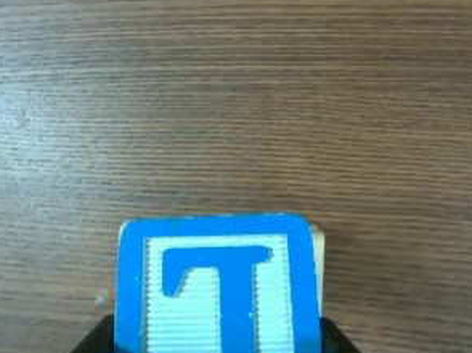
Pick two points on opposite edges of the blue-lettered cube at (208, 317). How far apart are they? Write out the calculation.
Physical size ≈ 3.2 cm
Opposite edges: (116, 319), (318, 315)
Size in pixels = √((318 - 116)² + (319 - 315)²) = 202 px
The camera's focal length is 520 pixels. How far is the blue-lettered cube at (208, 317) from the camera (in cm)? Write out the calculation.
Distance = focal length × physical size / size in pixels = 520 × 3.2 / 202 = 8.2 cm
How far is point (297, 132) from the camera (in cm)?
21.4
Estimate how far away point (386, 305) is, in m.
0.202
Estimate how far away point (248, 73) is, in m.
0.220
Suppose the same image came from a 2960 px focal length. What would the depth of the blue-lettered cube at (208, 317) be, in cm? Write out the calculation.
Distance = focal length × physical size / size in pixels = 2960 × 3.2 / 202 = 46.9 cm
